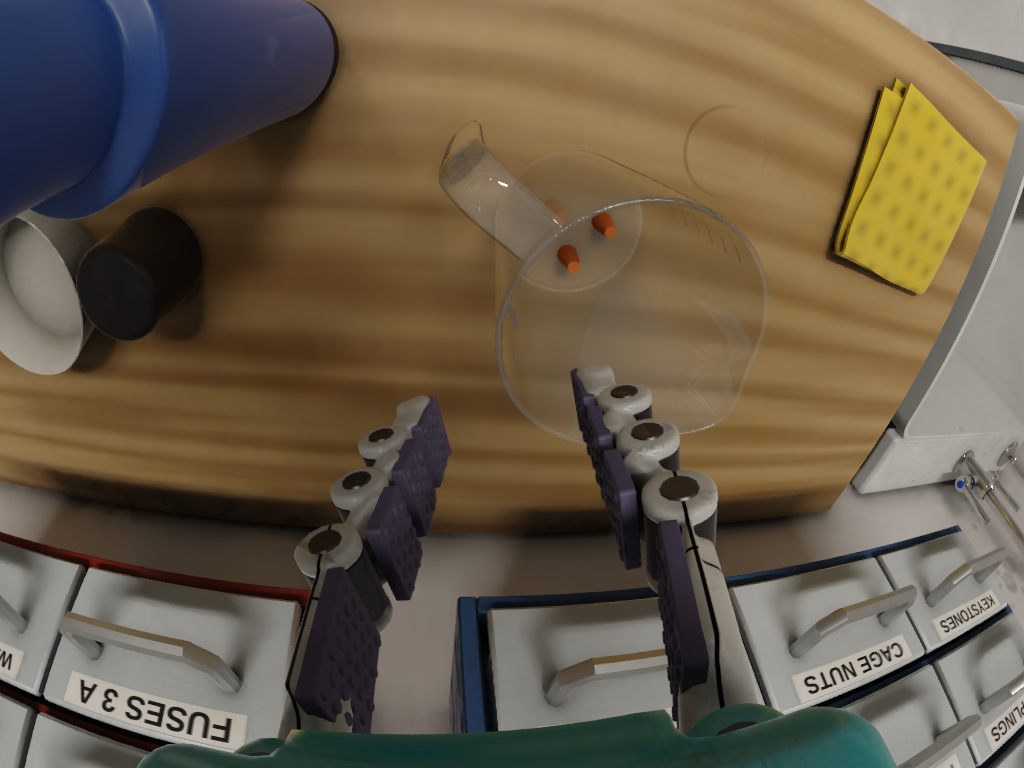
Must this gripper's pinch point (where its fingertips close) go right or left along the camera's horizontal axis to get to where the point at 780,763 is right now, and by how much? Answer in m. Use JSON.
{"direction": "right", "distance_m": 0.023}

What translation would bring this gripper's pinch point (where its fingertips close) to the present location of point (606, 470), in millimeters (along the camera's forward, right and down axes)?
(-44, 22, 2)

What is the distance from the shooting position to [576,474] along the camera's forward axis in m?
0.46

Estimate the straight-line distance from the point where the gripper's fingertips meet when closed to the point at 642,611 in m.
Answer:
0.15

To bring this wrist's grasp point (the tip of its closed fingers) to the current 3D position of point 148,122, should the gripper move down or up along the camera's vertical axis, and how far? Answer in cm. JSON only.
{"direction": "up", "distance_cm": 7.9}

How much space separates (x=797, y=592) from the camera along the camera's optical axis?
0.24m

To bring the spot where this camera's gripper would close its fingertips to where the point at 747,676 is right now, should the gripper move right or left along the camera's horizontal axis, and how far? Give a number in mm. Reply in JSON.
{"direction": "right", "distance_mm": 35}

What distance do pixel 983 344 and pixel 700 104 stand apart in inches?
41.42

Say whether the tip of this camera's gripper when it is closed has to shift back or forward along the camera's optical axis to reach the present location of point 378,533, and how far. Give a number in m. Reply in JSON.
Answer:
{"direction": "back", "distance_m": 0.051}

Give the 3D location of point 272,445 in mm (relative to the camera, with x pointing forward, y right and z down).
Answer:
(400, -211, 54)

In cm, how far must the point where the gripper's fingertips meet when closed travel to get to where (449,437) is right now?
27.1

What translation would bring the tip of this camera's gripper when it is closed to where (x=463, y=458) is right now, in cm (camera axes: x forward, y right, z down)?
(28.1, -4.1, 4.9)

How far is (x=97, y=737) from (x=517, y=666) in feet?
0.67

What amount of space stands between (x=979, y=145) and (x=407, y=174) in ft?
1.66

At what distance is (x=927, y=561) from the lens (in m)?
0.26

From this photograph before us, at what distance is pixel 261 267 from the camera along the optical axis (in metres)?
0.30

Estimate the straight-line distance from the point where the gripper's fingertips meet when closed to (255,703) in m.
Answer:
0.17

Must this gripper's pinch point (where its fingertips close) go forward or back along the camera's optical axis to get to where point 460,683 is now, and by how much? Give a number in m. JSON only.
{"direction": "forward", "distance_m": 0.061}

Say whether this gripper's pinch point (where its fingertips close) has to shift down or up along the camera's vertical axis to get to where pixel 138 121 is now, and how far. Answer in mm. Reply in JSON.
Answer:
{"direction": "up", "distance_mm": 79}

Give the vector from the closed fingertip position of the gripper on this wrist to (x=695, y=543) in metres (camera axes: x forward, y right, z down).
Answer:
(-0.073, 0.032, 0.010)
